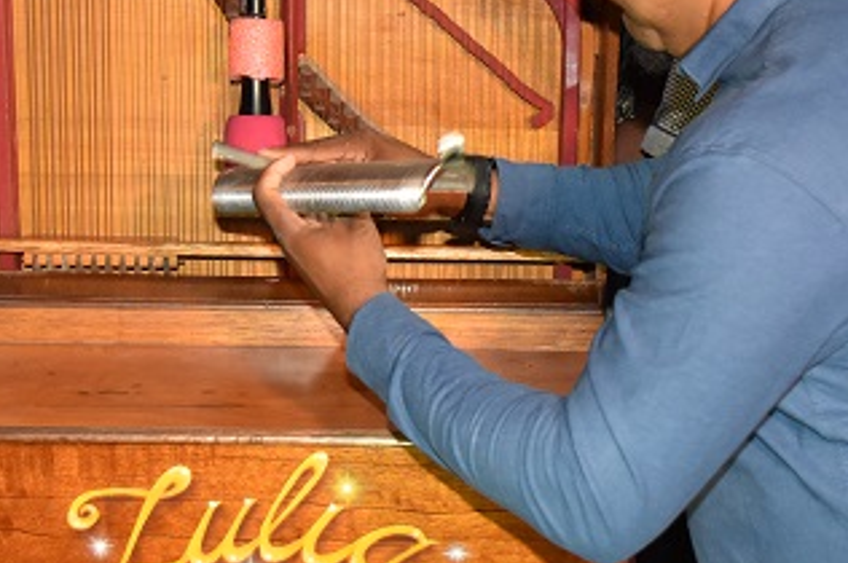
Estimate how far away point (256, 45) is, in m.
2.037
